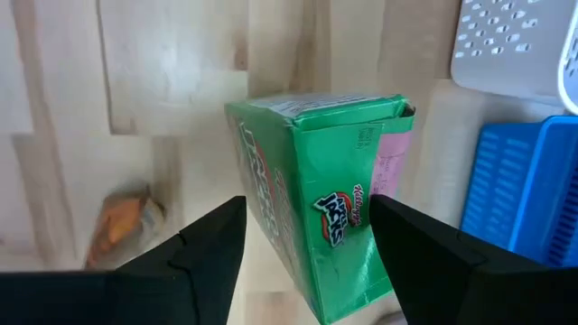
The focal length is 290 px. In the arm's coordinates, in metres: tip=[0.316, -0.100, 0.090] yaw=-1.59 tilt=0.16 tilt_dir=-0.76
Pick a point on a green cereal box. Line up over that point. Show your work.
Green cereal box: at (315, 217)
Going straight down, the gripper lands at: (315, 210)
Gap right in the image ≈ -0.003 m
Gap up in the image ≈ 0.005 m (measured parallel to the ground, though from here the point appears below the landing spot)
Image right, in the arm's axes = (cos(yaw), sin(yaw)) = (cos(-1.59), sin(-1.59)) = (-0.019, -1.000)
Image up, in the arm's axes = (-sin(yaw), cos(yaw)) = (1.000, -0.019)
Move = gap right × image right + gap up × image up = -0.003 × (-0.019, -1.000) + 0.005 × (1.000, -0.019) = (0.005, 0.003) m
Target = tip + move = (0.316, -0.100) + (0.005, 0.003) = (0.321, -0.097) m
Length of the move = √(0.005² + 0.003²) = 0.006 m
Lined up already (within 0.02 m)? 0.006 < 0.02, so yes
